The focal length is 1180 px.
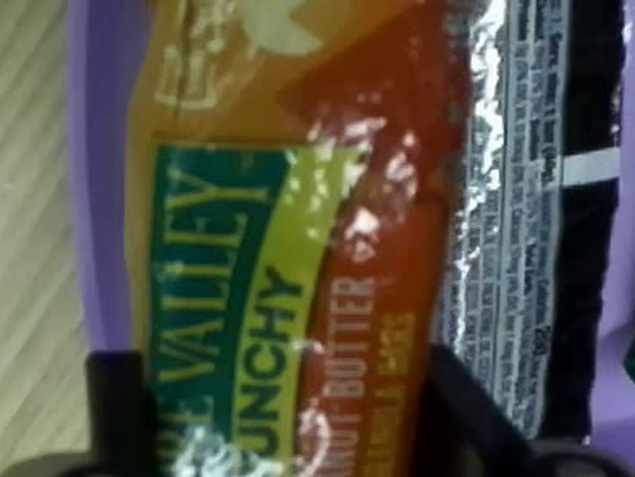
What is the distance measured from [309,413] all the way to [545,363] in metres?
0.120

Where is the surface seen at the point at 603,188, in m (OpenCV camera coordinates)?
(0.055, -0.010, 0.254)

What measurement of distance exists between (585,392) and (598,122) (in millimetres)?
61

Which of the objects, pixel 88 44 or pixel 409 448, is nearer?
pixel 409 448

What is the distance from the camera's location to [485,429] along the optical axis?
148mm

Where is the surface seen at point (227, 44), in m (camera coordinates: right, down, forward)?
(-0.011, -0.023, 0.140)

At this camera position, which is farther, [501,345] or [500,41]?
[501,345]

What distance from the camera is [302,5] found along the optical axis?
0.140 meters

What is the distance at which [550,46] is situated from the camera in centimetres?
23.8

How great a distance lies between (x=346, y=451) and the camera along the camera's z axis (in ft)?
0.508

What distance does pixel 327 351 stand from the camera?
15.0 cm

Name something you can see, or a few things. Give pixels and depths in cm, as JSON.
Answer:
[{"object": "glossy wrapper", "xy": [304, 215], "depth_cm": 14.5}, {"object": "dark-wrapped bar", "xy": [530, 115], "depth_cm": 24.1}]

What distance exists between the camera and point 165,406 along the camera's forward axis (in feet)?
0.491

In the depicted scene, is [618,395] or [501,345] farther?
[618,395]

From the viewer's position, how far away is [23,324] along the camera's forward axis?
25.4cm

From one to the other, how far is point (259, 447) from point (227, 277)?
0.076ft

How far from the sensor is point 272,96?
0.463ft
